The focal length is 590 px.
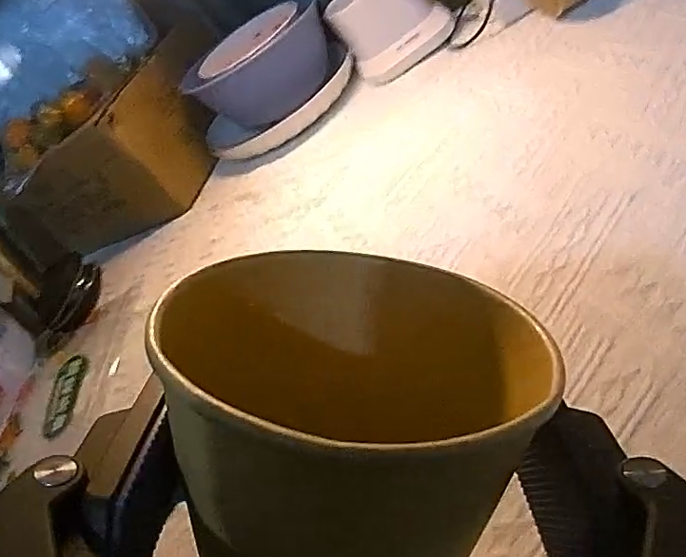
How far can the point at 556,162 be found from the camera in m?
0.316

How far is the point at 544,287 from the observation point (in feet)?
0.876

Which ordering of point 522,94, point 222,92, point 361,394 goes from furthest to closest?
1. point 222,92
2. point 522,94
3. point 361,394

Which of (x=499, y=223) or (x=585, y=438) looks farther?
(x=499, y=223)

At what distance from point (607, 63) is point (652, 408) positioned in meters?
0.249

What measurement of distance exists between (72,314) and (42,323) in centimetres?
5.2

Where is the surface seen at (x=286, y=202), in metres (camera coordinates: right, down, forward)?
(-0.045, -0.061, 0.469)

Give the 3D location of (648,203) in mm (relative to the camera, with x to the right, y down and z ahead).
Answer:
(149, -33, 256)

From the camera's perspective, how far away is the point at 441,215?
350mm

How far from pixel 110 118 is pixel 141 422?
0.473m

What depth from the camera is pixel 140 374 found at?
1.363 ft

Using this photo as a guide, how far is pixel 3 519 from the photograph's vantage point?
0.067 meters

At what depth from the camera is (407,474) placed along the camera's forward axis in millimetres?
69

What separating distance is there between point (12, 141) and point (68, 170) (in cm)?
7.4

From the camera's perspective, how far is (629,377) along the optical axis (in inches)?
8.27

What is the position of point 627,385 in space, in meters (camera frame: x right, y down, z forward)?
(0.111, 0.045, 0.209)

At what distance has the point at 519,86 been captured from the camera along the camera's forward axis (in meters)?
0.388

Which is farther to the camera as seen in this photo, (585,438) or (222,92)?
(222,92)

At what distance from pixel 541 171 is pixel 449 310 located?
0.241 meters

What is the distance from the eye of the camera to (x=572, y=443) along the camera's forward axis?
0.088 metres

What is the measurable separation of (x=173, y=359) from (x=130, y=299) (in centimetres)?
43.8

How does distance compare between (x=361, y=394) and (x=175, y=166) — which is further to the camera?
(x=175, y=166)

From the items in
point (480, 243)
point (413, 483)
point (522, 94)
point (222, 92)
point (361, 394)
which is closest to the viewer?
point (413, 483)
